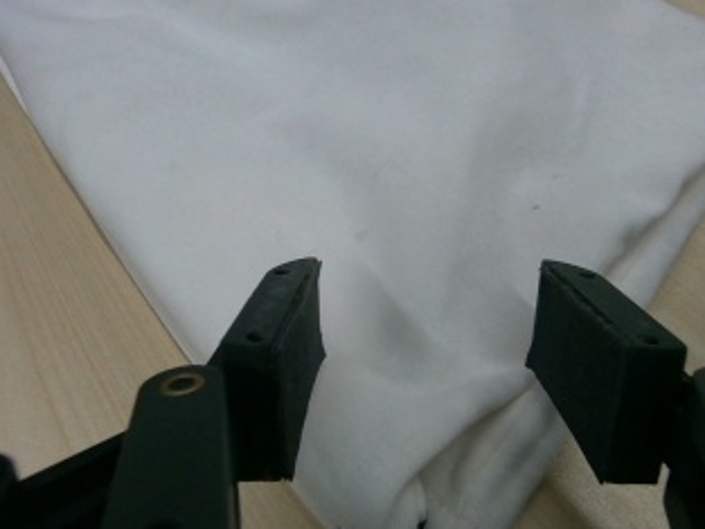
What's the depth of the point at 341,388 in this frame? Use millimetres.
Close to 96 mm.
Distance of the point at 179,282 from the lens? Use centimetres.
Roughly 13.4 cm from the viewpoint.
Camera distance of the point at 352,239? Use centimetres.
Roughly 13.2 cm.
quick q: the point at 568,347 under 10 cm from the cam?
Yes
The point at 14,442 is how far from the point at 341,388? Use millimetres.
Somewhere around 89 mm.
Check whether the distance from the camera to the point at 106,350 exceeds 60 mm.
Yes
